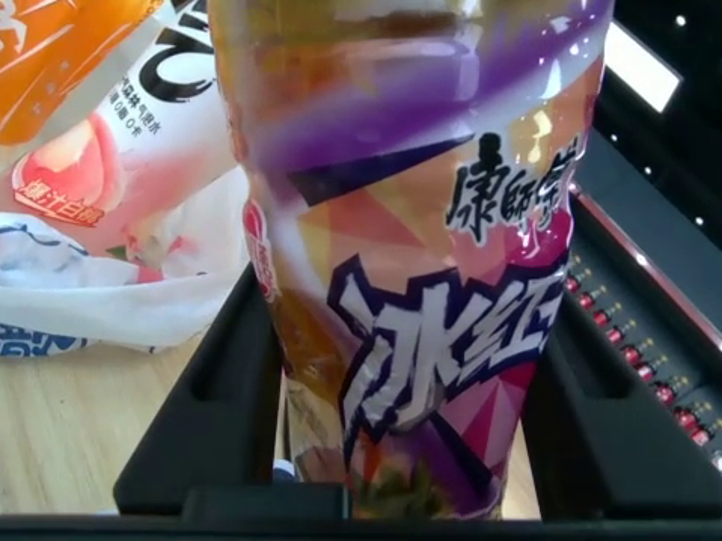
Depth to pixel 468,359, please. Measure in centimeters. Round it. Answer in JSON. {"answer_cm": 8}
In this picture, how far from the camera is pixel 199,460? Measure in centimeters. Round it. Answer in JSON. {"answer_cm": 7}
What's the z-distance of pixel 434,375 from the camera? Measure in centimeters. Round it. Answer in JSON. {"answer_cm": 8}
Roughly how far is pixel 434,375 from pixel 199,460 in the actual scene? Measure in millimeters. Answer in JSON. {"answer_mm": 38}
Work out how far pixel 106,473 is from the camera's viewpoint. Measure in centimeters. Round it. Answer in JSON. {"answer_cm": 21}
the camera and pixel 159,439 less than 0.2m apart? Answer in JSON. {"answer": true}
